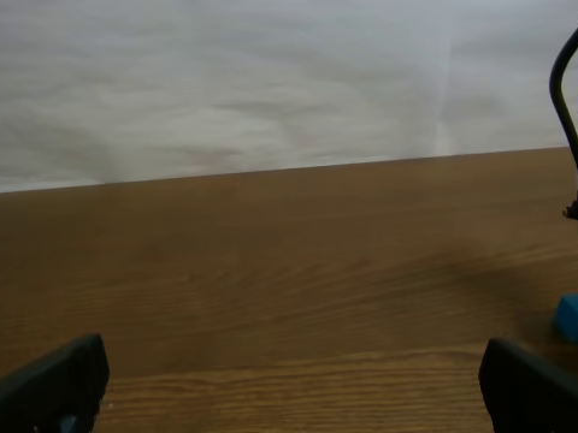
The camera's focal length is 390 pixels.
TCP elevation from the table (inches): 7
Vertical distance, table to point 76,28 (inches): 9
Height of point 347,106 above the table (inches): 4
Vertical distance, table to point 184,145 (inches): 2
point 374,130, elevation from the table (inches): 2
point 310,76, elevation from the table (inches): 5
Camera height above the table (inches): 10
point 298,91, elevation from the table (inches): 5
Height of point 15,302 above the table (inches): 0
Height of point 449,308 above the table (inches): 0
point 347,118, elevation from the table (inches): 3
